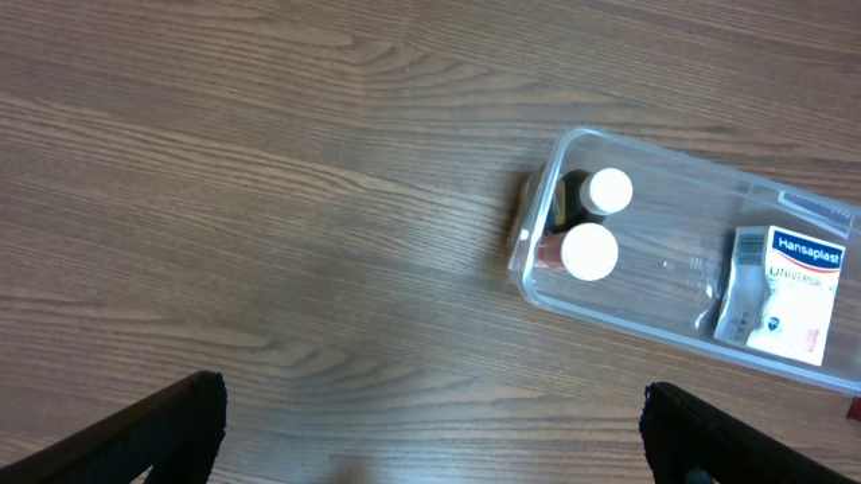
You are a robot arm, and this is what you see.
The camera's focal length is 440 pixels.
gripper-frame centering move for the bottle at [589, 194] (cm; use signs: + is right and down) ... [10.5, 2.6]
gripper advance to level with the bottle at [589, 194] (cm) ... 20.4
